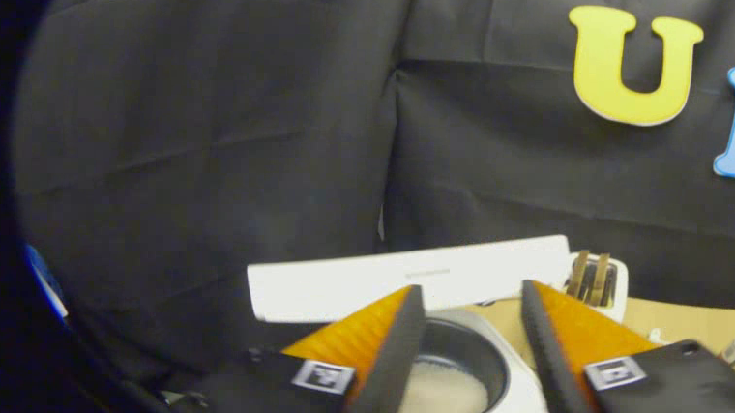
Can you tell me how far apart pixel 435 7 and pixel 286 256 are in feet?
3.216

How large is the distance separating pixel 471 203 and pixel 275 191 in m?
0.574

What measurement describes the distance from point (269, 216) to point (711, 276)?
127.2 centimetres

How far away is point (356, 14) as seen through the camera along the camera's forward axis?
0.730 meters

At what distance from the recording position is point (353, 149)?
0.913 metres

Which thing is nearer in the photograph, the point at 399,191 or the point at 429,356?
the point at 429,356

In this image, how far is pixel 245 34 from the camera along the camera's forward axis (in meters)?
0.618

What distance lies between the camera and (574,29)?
51.4cm

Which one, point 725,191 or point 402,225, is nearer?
point 725,191

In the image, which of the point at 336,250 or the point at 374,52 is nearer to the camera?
the point at 374,52

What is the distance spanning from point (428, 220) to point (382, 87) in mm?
513

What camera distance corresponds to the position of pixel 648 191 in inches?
20.65

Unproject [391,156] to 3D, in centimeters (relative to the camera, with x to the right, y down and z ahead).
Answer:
(7.9, -19.5, 104.5)

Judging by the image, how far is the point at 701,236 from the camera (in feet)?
1.436

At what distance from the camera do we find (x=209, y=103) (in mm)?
651

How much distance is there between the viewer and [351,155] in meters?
0.916

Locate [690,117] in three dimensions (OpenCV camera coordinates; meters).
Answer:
(0.731, -0.207, 0.387)
